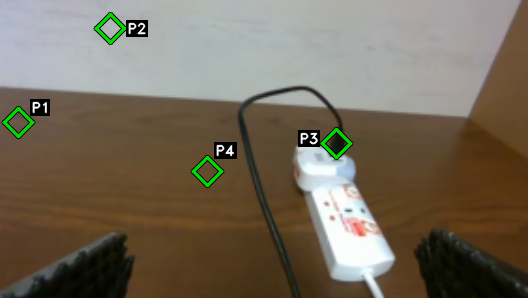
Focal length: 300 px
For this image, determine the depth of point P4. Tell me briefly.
Roughly 16.3 inches.
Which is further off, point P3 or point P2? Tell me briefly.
Point P2 sits farther back.
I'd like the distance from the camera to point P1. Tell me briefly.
Roughly 18.9 inches from the viewpoint.
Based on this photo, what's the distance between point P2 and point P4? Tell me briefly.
About 13.0 inches.
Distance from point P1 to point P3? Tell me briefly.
It's about 19.7 inches.
